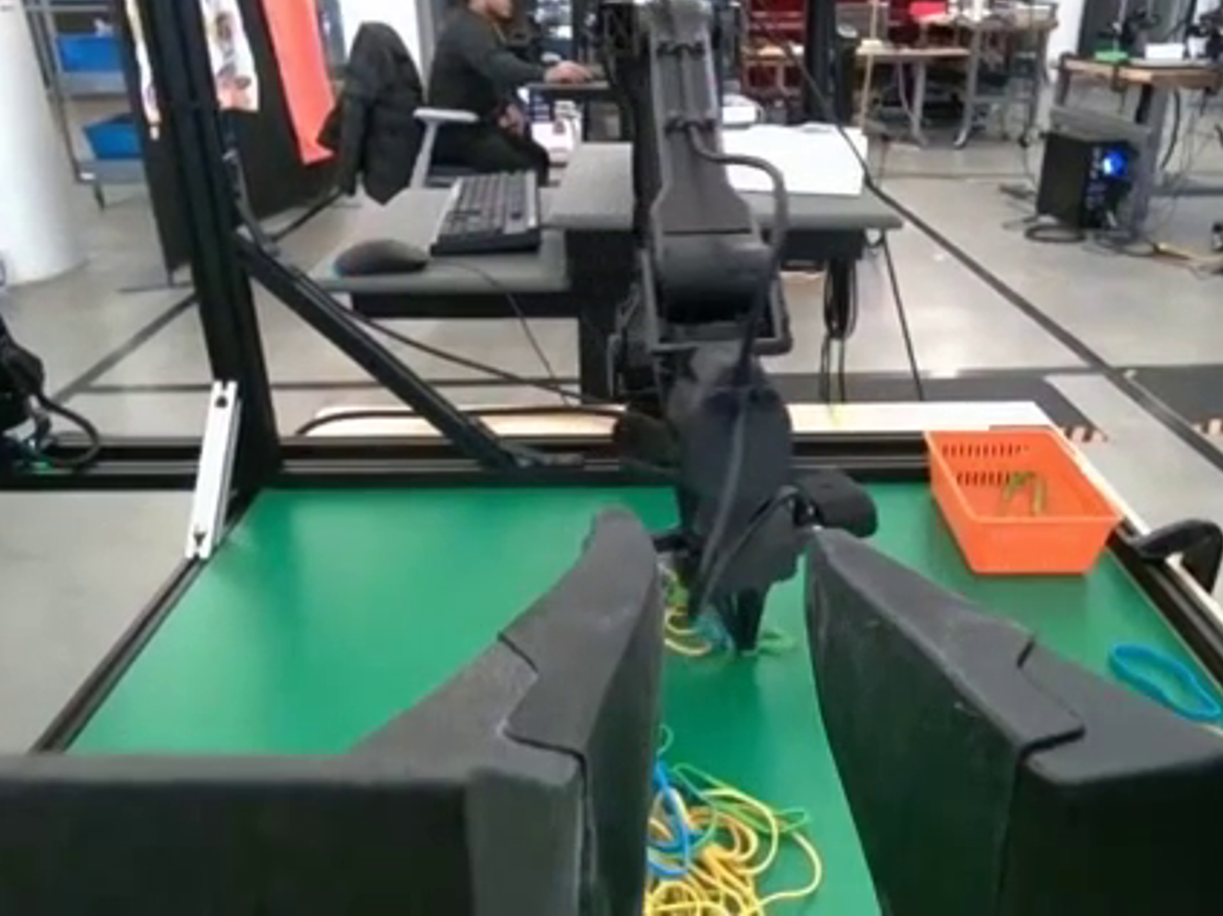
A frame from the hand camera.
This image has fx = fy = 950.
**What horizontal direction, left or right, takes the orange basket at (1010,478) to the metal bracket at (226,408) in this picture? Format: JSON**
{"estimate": "left"}

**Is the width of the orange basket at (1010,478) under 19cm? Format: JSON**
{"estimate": true}

